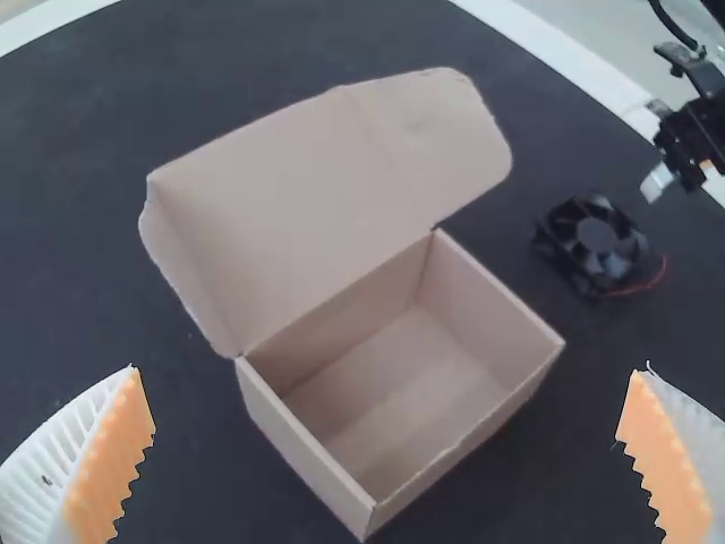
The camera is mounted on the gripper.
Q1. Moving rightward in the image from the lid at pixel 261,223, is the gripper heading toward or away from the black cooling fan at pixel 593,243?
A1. toward

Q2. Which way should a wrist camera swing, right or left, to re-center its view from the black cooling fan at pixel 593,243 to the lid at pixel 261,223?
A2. left

